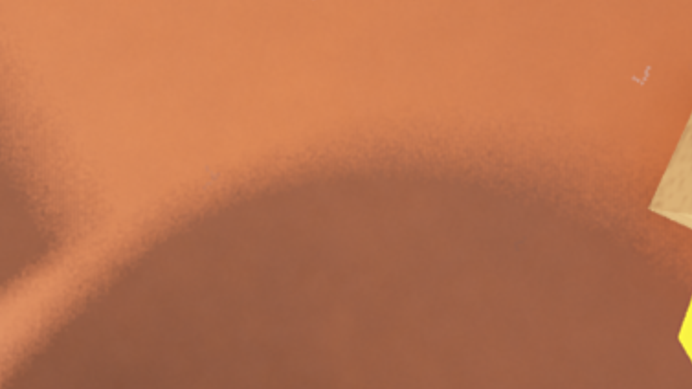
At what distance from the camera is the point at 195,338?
0.148 metres

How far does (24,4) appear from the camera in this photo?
5.52 inches

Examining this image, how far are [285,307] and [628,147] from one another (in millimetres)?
74

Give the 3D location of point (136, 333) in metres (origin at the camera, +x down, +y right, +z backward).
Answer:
(0.027, -0.041, -0.146)

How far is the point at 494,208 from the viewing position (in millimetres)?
154

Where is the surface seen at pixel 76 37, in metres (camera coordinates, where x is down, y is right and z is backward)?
(-0.031, -0.053, -0.142)

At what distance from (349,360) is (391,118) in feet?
0.159

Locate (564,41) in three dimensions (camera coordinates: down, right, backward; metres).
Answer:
(-0.030, 0.043, -0.154)

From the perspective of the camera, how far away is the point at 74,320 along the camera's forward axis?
0.474 ft

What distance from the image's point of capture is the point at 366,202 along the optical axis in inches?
5.93

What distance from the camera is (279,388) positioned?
5.91 inches

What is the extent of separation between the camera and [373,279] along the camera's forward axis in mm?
151

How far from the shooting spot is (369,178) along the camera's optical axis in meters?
0.150

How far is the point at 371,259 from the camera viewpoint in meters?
0.151
